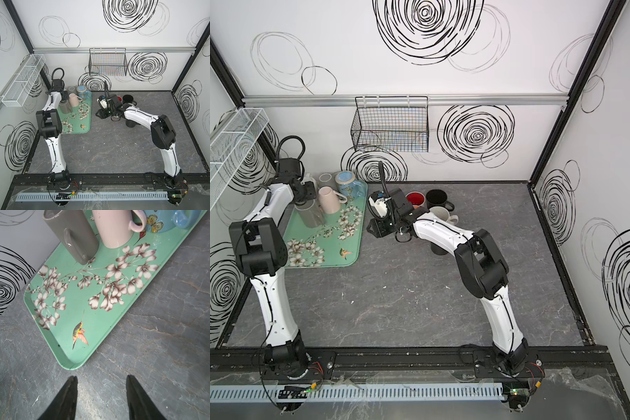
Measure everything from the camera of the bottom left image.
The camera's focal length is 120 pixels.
camera depth of the taupe mug at (71, 235) ... 9.7 in.
pixel (121, 369) depth from viewpoint ... 8.1 in.
viewer distance to the green floral tray at (101, 322) ... 9.6 in.
distance camera to pixel (149, 307) ... 8.6 in.
measured depth of pixel (140, 410) ... 2.6 in.
pixel (66, 347) observed depth ... 10.2 in.
dist the green floral tray at (101, 322) to the taupe mug at (71, 235) ... 7.3 in.
camera-to-pixel (57, 351) distance ... 10.0 in.
